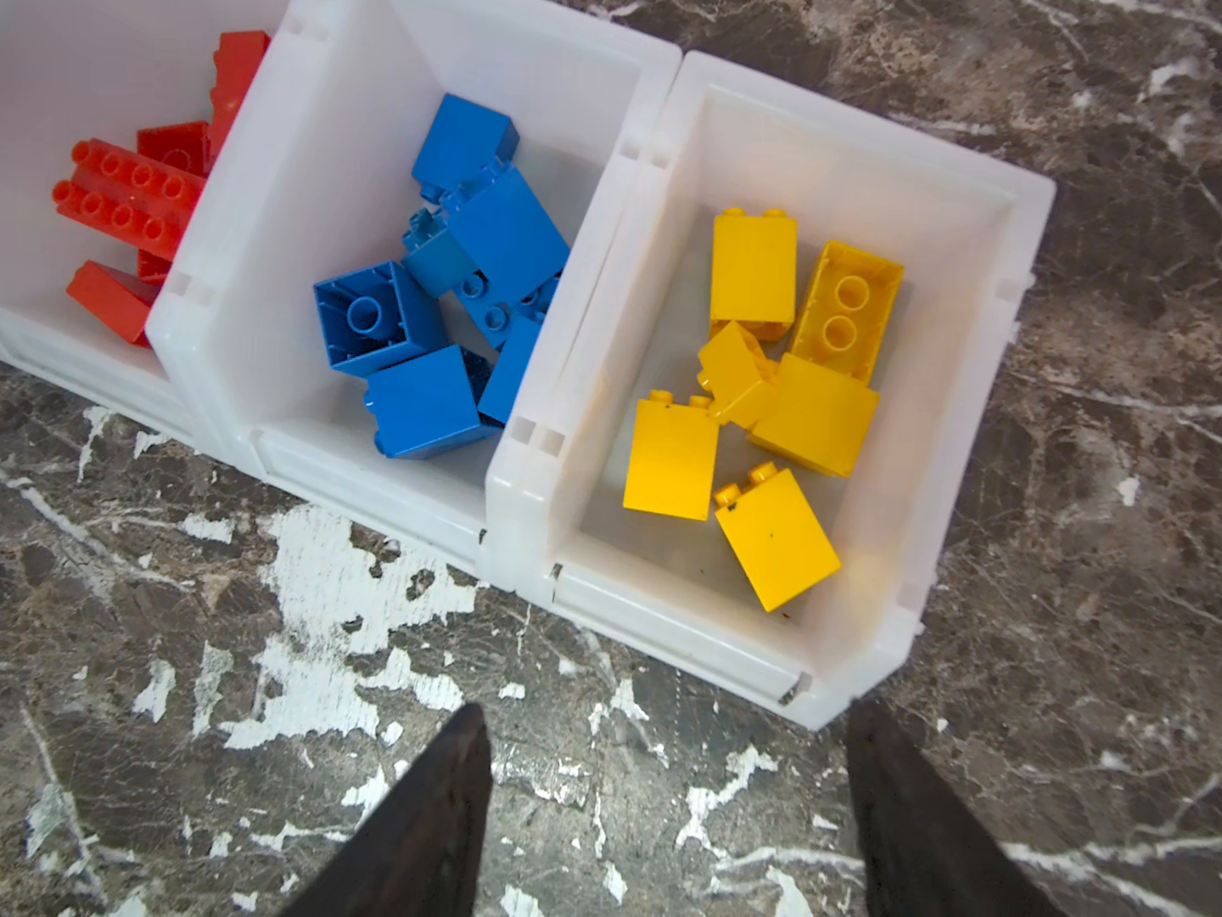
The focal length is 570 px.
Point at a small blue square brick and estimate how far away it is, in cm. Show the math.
Position in the image: (378, 313)
Edge pixels: (365, 269), (393, 364)
Apparent span = √((393 − 365)² + (364 − 269)²) = 99 px
True span ≈ 3.7 cm
Depth = focal length × true span / apparent span = 570 × 3.7 / 99 = 21.3 cm
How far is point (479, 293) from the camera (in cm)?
23.3
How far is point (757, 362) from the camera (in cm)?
20.4
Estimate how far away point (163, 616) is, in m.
0.25
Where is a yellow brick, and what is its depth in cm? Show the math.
Position in the image: (768, 522)
Edge pixels: (736, 555), (813, 512)
Apparent span = √((813 − 736)² + (555 − 512)²) = 88 px
True span ≈ 3.2 cm
Depth = focal length × true span / apparent span = 570 × 3.2 / 88 = 20.7 cm
